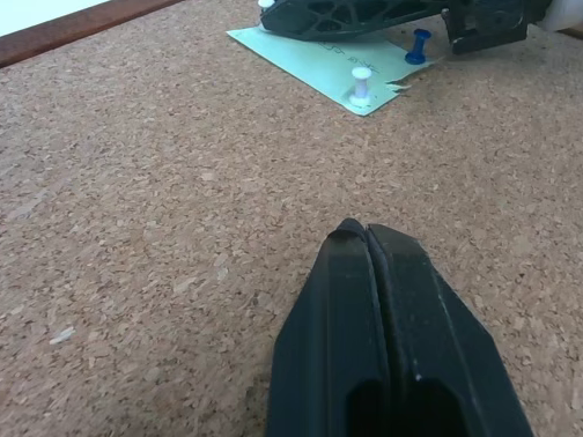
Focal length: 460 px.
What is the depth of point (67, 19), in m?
0.185
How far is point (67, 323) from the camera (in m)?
0.094
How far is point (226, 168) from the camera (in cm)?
13.1
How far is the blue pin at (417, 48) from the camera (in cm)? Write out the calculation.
Real size: about 1.3 cm
Edge pixels: (414, 63), (421, 29)
Apparent size = sqrt((421 - 414)^2 + (63 - 29)^2) = 35 px
Distance from the camera = focal length * real size / apparent size = 460 * 1.3 / 35 = 17.1 cm
